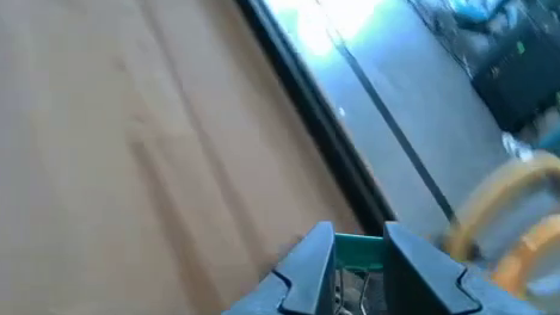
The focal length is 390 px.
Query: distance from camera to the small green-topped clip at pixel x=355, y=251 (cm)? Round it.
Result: 11
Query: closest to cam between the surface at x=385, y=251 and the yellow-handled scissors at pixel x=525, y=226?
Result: surface at x=385, y=251
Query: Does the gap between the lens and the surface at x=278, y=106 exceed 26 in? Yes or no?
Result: No
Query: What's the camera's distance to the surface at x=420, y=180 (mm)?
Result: 1691
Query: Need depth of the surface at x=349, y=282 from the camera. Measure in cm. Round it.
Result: 22
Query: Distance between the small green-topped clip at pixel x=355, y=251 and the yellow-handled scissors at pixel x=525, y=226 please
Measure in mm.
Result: 108
